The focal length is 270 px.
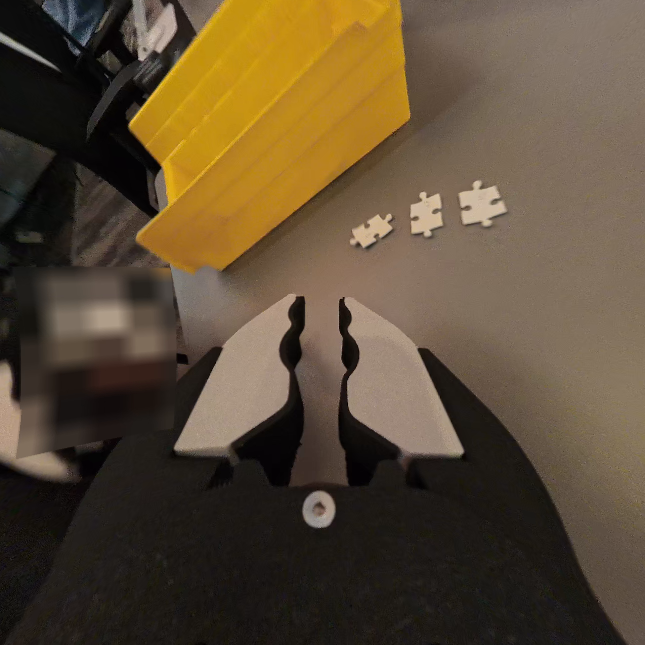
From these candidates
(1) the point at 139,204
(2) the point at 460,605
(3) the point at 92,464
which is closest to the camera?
(2) the point at 460,605

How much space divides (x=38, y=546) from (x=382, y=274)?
35.9cm

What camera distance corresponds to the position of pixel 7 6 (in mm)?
1192

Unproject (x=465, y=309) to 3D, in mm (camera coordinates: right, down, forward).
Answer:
(104, -9, 196)

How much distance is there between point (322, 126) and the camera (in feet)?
0.760

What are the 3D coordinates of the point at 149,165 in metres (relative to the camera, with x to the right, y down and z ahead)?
(-0.509, -0.463, 0.798)

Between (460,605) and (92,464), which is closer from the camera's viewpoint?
(460,605)

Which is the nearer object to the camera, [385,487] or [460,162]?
[385,487]

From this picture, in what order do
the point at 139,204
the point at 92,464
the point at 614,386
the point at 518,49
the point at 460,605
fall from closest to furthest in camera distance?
the point at 460,605, the point at 614,386, the point at 92,464, the point at 518,49, the point at 139,204

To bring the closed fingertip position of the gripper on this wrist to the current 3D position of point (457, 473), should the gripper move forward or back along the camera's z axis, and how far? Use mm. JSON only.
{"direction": "back", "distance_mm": 84}

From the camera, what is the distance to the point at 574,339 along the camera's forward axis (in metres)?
0.163

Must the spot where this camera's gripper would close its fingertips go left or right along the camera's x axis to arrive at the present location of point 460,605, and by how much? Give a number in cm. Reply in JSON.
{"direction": "right", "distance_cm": 2.1}

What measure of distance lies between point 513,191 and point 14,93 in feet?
4.114

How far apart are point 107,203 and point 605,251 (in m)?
3.426

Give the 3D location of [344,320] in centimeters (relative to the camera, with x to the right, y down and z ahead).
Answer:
(1.0, -0.1, 12.2)

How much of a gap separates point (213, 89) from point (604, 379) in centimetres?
47.8

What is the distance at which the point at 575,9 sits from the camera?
0.691ft

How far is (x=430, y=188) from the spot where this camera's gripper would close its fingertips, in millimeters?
168

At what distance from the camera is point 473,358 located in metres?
0.186

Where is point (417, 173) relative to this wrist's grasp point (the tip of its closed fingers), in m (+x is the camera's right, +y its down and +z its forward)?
(0.086, -0.123, 0.100)

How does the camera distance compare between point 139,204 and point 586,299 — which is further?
point 139,204

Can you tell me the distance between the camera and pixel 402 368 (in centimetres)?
8.5

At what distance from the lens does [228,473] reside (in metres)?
0.062

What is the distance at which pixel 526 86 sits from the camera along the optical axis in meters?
0.214

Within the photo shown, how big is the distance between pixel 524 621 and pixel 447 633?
11 millimetres

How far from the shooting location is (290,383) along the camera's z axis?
0.261 ft
